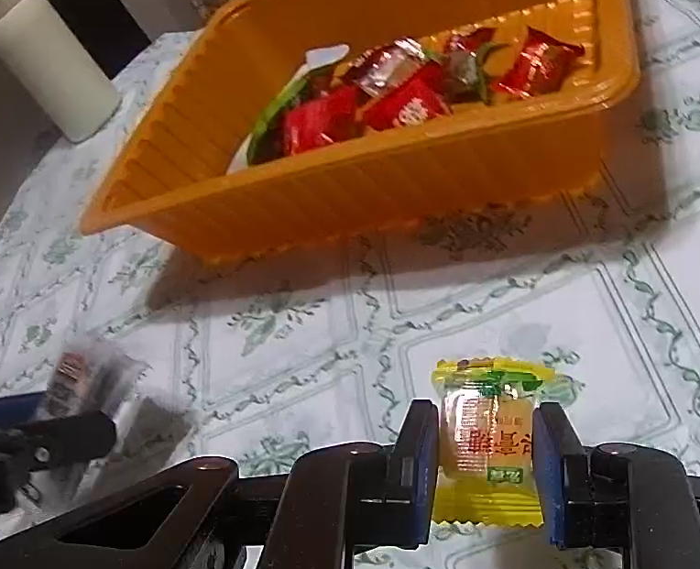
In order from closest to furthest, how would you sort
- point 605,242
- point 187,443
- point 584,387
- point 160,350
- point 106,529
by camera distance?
point 106,529 → point 584,387 → point 605,242 → point 187,443 → point 160,350

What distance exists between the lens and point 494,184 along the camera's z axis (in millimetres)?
273

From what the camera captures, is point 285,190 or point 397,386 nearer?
point 397,386

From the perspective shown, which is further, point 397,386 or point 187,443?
point 187,443

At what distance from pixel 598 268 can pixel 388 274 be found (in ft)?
0.30

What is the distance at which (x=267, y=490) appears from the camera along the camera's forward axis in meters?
0.09

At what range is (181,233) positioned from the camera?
343 millimetres

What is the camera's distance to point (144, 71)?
0.67 metres

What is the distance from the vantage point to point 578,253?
0.25 m

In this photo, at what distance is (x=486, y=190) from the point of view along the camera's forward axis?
0.28 metres

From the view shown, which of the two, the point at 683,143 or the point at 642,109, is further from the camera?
the point at 642,109

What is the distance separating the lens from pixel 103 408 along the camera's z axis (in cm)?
26.7

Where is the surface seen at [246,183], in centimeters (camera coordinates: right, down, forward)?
(-4.3, -4.0, 27.5)

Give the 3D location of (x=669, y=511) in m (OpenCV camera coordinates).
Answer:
(0.037, 0.028, 0.072)

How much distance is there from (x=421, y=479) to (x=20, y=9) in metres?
0.61

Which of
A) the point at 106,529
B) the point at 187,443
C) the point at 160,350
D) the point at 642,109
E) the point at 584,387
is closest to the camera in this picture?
the point at 106,529

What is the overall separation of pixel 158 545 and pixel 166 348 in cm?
29.0

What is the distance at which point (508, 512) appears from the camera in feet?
0.42

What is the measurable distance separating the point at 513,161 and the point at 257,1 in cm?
26.3

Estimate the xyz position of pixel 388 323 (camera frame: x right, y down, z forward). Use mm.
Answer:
(15, 16, 280)

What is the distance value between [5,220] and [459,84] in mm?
490

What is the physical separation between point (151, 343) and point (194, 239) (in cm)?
6.2

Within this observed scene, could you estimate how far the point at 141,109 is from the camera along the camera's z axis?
1.905 feet
